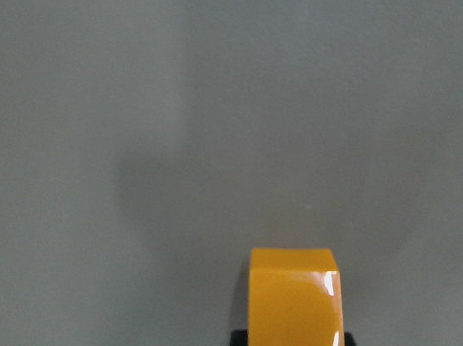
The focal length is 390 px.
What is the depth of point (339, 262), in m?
0.172
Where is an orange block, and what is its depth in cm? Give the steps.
Pixel: (295, 289)
Edge pixels: (249, 297), (341, 297)
Size in the image = 341 − 249 = 92 px
Actual size ≈ 3.1 cm
Distance = focal length × actual size / size in the image = 390 × 3.1 / 92 = 13.1 cm
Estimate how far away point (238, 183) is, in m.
0.167
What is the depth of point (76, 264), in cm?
17.1
